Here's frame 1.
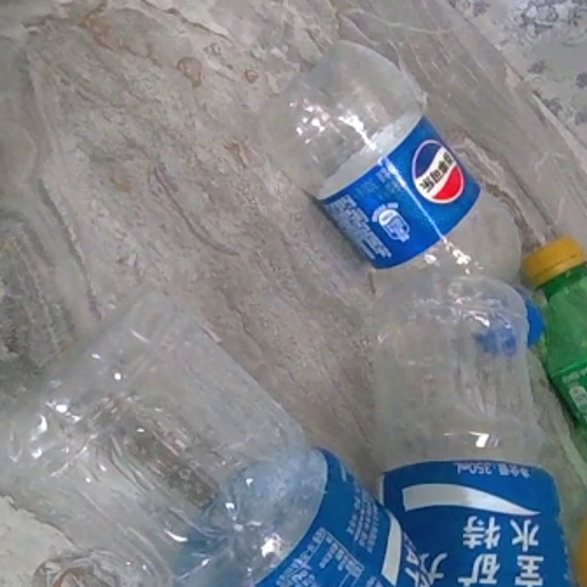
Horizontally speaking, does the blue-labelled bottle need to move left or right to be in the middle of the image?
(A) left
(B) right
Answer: B
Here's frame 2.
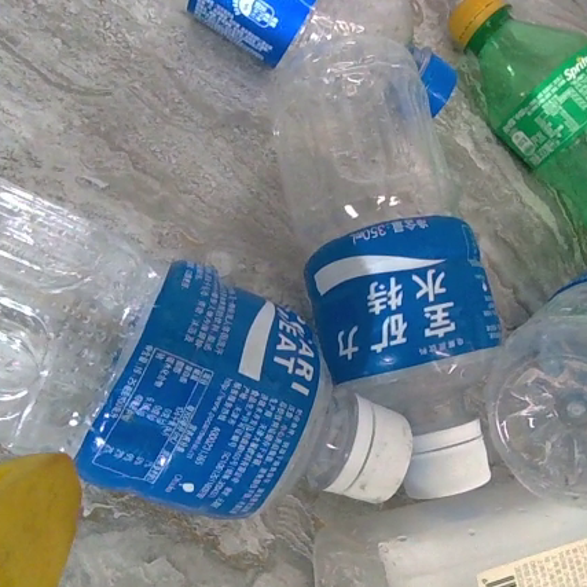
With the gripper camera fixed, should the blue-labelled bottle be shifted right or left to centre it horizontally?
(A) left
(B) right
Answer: A
